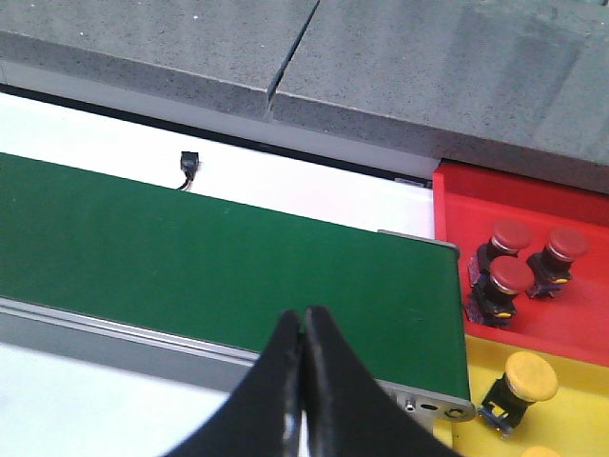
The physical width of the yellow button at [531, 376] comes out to 36 millimeters.
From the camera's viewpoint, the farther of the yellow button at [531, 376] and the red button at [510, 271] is the red button.
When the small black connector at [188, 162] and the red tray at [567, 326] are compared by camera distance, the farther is the small black connector.
